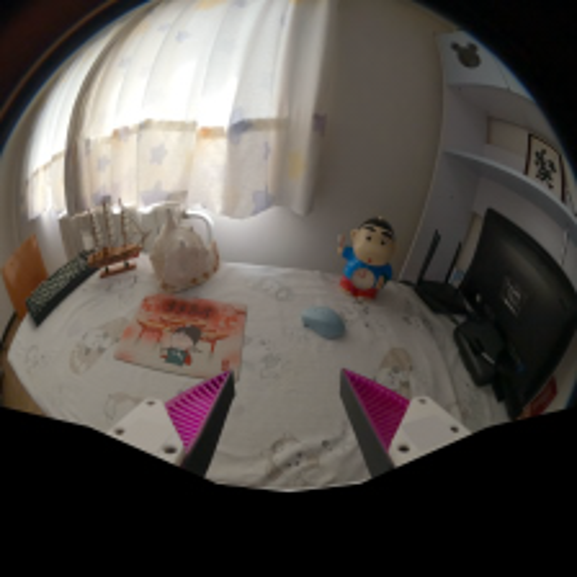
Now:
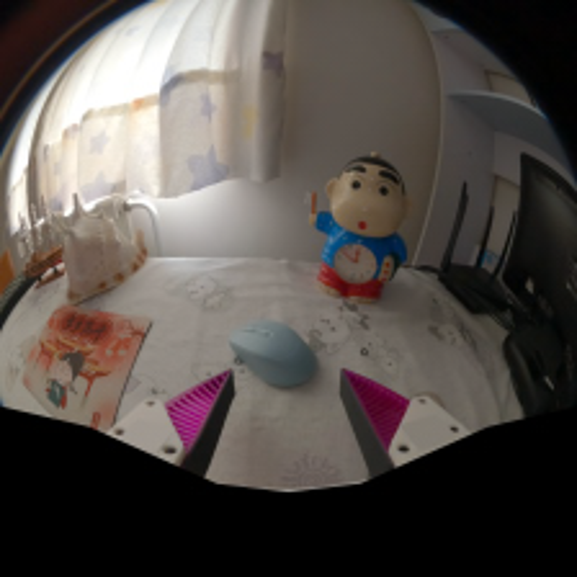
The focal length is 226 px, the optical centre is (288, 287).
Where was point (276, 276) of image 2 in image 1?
[315, 282]
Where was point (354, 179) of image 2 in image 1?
[368, 234]
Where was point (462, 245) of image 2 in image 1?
[439, 265]
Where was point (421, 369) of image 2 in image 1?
[396, 337]
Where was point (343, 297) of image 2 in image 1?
[355, 296]
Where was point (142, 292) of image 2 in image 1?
[230, 287]
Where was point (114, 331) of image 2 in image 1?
[220, 311]
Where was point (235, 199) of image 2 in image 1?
[276, 221]
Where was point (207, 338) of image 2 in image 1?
[285, 315]
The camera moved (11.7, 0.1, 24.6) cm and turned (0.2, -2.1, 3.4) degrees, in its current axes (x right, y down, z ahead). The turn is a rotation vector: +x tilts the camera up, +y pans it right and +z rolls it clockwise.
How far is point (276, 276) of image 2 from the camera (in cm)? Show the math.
Match in image 1: (315, 282)
Lens distortion: small
Corrected for the turn = (315, 282) rotated by (-0.2, 2.1, -3.4) degrees = (323, 281)
Disparity in x = 323 - 276 = 47 px
Pixels from centre = 323 - 288 = 35 px
Depth = (focal length × move right - pixels from centre × move ahead) / disparity = (226 × 11.7 - 35 × 24.6) / 47 = (2644.2 - 861) / 47 = 1783.2 / 47 = 37.9 cm
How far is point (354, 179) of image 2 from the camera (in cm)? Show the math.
Match in image 1: (368, 234)
Lens distortion: too large to triangulate
Depth ≈ 25.3 cm
